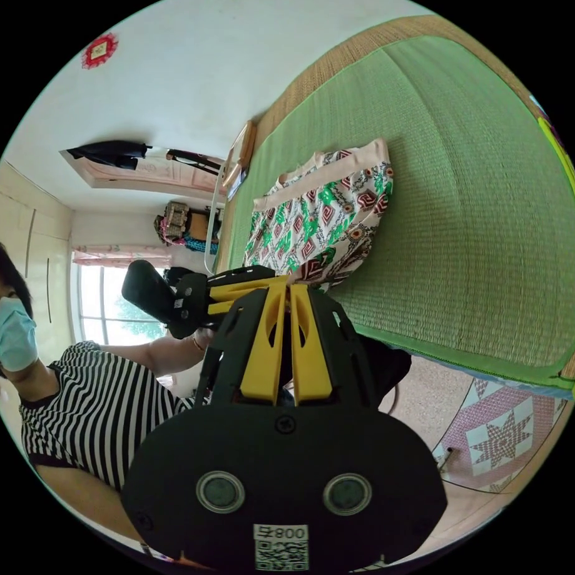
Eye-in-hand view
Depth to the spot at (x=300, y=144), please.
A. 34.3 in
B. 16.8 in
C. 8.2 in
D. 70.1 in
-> B.
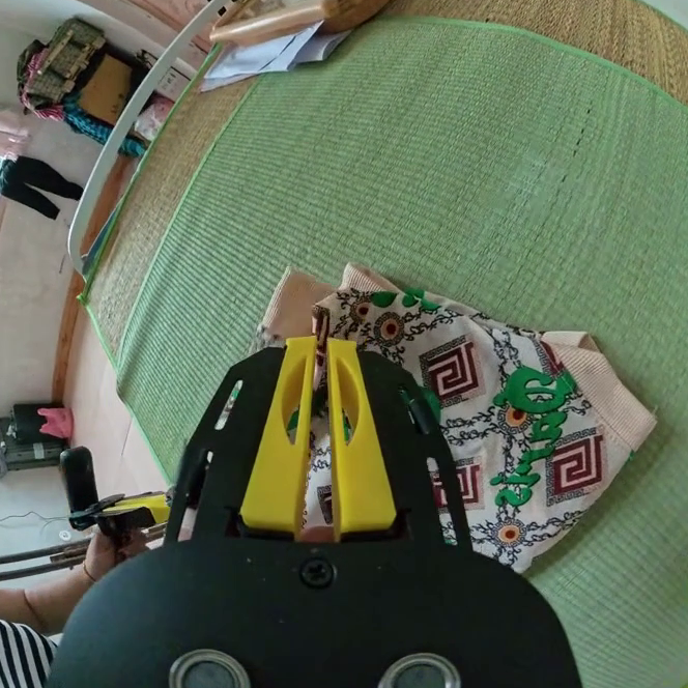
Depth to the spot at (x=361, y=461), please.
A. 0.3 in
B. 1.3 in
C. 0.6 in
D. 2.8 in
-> D.
